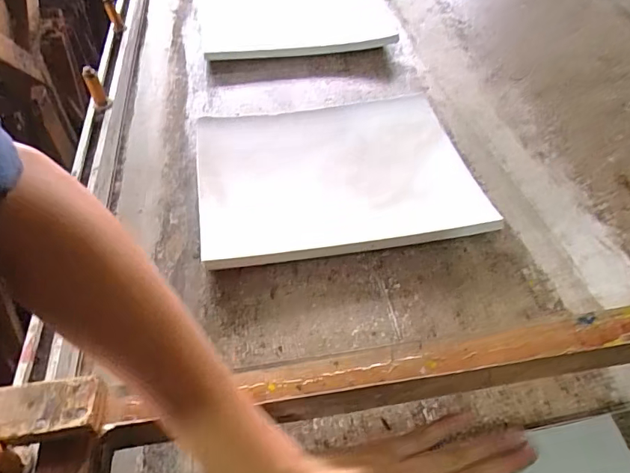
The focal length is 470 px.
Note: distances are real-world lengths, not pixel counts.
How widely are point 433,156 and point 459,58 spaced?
23.8 cm

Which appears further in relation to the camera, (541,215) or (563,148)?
(563,148)

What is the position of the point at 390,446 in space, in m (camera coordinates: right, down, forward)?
(0.047, 0.129, 0.286)

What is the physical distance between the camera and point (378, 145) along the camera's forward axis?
499 mm

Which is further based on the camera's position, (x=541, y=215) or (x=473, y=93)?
(x=473, y=93)

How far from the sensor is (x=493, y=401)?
1.084 ft

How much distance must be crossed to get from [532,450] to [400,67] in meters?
0.500

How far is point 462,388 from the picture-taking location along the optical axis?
0.311 metres

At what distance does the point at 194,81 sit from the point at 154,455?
1.526ft

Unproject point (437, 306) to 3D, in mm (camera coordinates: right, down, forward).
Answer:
(100, 57, 382)

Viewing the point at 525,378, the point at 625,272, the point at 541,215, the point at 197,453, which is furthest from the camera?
the point at 541,215

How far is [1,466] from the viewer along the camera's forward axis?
262 mm

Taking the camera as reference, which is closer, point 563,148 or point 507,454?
point 507,454

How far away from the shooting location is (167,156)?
0.512 m

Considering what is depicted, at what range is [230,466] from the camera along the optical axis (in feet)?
0.818

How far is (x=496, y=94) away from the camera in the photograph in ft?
1.907

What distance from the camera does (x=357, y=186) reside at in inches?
18.11

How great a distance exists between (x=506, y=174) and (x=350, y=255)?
0.673 ft

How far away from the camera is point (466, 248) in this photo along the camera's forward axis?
1.372ft

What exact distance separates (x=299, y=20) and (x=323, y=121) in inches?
25.60

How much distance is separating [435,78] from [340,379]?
0.458 metres

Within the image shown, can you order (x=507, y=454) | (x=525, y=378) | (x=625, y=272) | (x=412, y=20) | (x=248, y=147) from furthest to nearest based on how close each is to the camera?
(x=412, y=20) > (x=248, y=147) > (x=625, y=272) > (x=525, y=378) > (x=507, y=454)

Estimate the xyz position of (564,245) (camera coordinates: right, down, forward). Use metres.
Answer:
(0.227, 0.009, 0.423)
